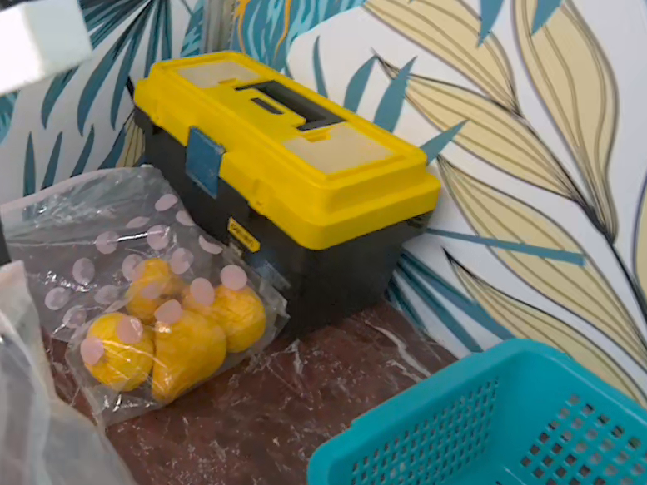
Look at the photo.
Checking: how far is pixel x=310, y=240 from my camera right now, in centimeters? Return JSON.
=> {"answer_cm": 53.3}
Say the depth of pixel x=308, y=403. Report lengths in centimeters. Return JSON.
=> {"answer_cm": 56.9}
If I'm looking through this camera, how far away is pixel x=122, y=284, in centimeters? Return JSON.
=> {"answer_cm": 54.6}
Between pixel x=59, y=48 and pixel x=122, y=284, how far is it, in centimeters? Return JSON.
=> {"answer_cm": 42.8}
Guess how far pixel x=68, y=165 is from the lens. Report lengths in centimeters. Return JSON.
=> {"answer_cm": 76.2}
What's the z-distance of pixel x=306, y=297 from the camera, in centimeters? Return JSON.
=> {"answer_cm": 58.5}
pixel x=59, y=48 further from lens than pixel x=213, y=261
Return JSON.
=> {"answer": false}
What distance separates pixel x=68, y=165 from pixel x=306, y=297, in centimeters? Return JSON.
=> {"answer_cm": 42.0}
